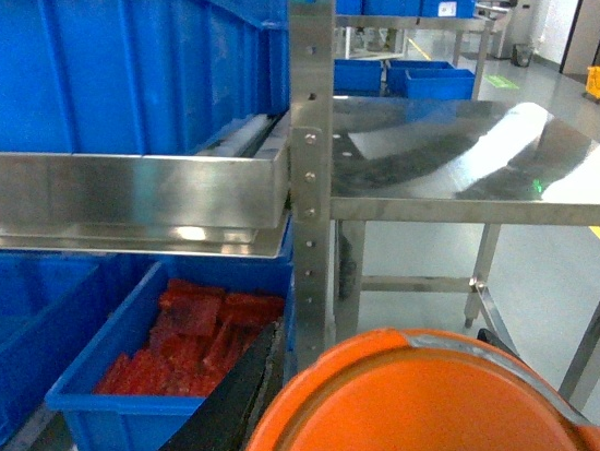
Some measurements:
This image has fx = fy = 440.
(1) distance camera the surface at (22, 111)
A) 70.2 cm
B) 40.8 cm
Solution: B
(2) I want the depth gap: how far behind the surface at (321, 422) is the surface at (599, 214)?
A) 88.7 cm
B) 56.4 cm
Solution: B
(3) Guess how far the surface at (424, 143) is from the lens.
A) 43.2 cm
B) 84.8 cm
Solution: B
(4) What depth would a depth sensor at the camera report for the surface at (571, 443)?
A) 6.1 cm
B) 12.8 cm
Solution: A
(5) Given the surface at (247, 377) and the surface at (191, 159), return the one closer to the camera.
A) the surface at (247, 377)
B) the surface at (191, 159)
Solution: A
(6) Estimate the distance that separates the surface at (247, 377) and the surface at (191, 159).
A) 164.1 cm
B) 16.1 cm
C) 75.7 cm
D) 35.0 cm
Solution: D
